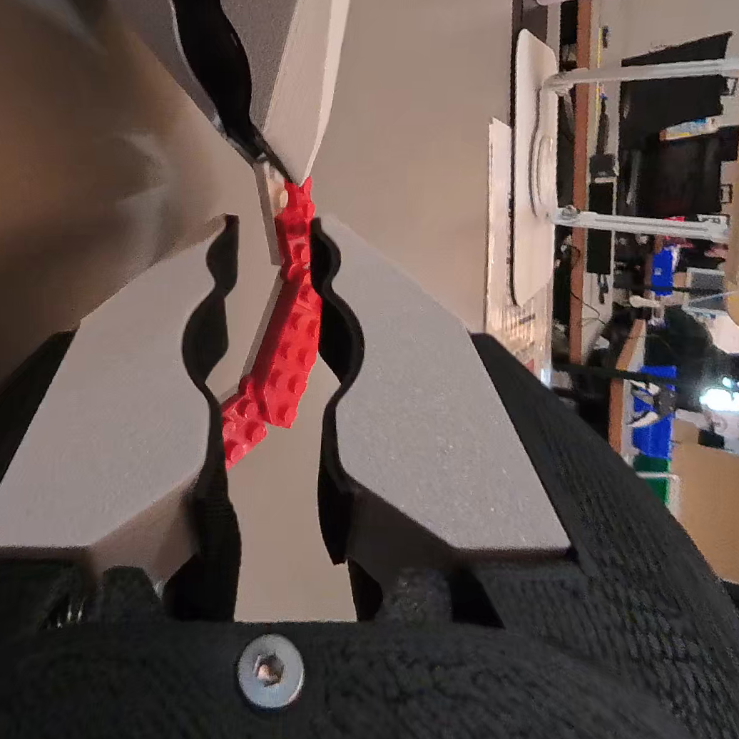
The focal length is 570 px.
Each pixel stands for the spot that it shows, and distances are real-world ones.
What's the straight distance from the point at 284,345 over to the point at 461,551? Straight line: 8.8 centimetres.
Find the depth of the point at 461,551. Around 7.0 centimetres.
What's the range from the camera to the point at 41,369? It's 8.2 centimetres away.
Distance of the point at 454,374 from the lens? Maybe 9.2 centimetres.
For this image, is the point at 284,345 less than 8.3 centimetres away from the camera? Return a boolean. False
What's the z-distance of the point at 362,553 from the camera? The camera is 7.9 centimetres from the point at 362,553.
